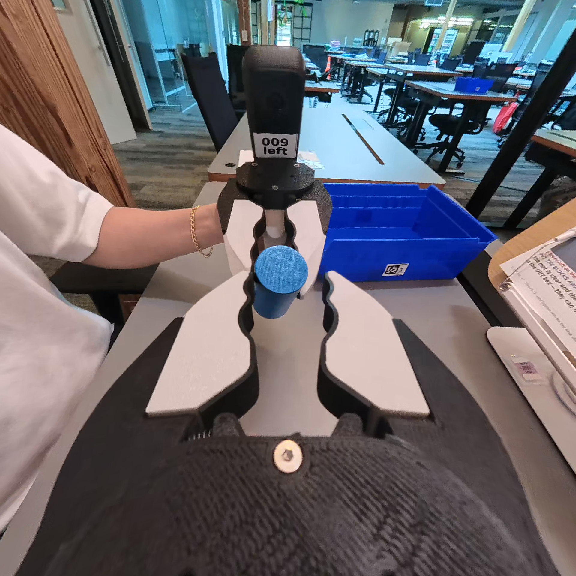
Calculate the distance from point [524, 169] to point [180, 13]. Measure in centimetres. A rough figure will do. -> Around 608 cm.
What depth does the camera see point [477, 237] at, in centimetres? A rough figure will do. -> Around 39 cm.
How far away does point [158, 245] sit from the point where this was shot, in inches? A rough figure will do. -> Around 14 in.
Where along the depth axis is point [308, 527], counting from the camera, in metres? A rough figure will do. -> Around 0.04 m.
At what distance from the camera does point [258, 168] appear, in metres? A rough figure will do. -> Around 0.23 m.
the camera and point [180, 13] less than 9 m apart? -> Yep.
